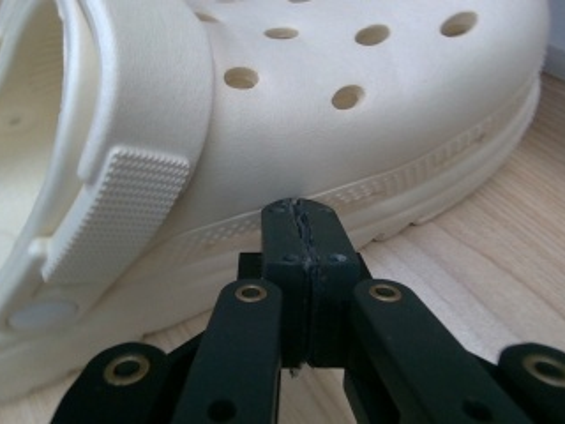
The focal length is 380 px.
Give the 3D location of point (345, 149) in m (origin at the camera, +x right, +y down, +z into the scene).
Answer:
(0.015, -0.016, 0.096)

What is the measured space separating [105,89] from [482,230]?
0.429ft

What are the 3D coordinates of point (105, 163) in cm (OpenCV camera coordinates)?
(-3.2, -0.9, 6.7)

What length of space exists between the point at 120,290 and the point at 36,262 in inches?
1.03

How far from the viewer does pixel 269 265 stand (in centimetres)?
7.8

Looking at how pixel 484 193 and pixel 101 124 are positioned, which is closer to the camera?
pixel 101 124

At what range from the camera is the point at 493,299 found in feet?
0.428

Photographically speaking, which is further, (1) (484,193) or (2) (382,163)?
(1) (484,193)

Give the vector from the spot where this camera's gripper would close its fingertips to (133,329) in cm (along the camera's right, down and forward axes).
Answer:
(-5.0, 2.8, 0.4)

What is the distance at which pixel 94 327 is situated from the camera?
10.5cm

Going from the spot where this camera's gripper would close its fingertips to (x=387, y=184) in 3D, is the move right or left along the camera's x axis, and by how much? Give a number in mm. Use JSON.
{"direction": "right", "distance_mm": 26}

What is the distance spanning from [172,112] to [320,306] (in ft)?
0.160

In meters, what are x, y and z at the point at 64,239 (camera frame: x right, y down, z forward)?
(-0.043, 0.005, 0.074)

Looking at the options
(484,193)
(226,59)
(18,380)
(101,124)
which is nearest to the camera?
(101,124)

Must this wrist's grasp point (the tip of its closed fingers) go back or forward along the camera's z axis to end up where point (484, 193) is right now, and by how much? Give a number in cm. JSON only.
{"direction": "forward", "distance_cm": 3.4}

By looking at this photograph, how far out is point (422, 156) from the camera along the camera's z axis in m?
0.120

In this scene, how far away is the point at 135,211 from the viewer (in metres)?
0.076

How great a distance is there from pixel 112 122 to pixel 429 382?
64 mm

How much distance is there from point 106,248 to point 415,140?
9.3cm

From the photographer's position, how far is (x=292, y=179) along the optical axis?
0.315 ft

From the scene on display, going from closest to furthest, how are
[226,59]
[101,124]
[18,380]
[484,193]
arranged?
[101,124] → [226,59] → [18,380] → [484,193]

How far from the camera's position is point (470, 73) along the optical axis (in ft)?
0.359

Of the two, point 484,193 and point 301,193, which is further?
point 484,193

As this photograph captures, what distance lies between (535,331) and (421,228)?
0.047m

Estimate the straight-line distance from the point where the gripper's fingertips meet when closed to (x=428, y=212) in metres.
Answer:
0.059

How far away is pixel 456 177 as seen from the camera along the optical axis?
0.450 feet

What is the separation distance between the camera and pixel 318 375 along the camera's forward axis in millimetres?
128
